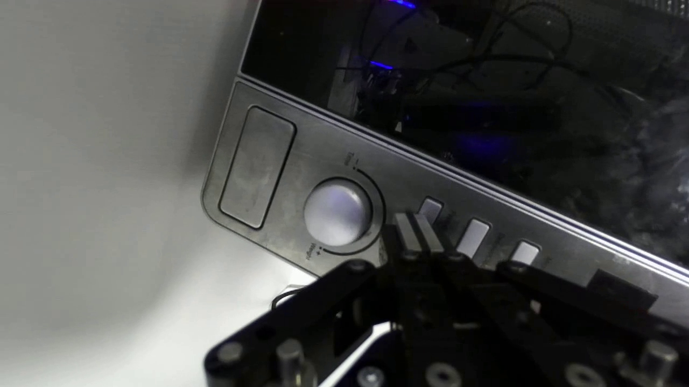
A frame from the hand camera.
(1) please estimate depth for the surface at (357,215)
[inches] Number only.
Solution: 7
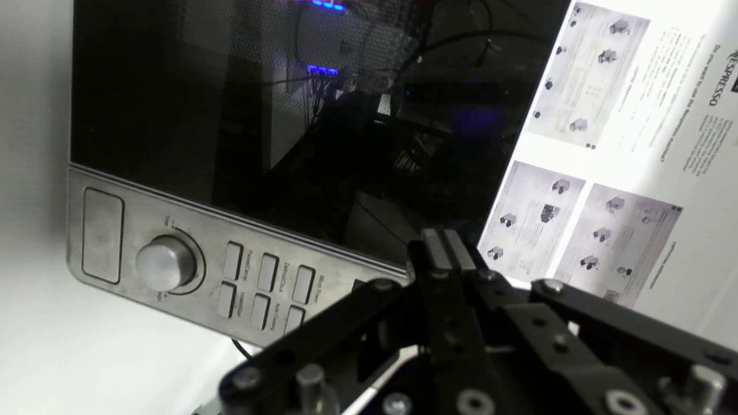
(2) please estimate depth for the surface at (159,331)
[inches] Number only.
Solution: 18
